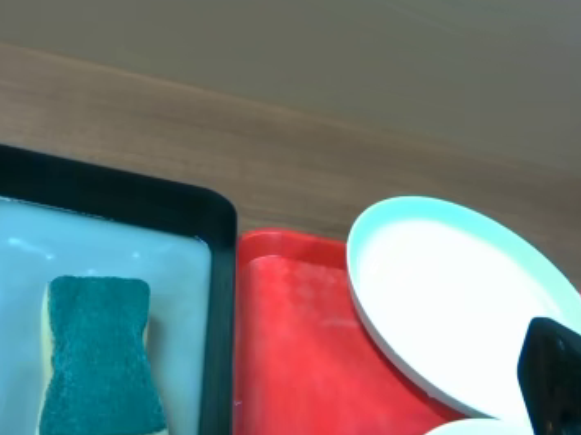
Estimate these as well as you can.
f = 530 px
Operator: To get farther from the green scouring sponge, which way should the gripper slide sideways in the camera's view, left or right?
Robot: Right.
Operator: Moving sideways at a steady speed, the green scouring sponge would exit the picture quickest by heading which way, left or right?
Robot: Left.
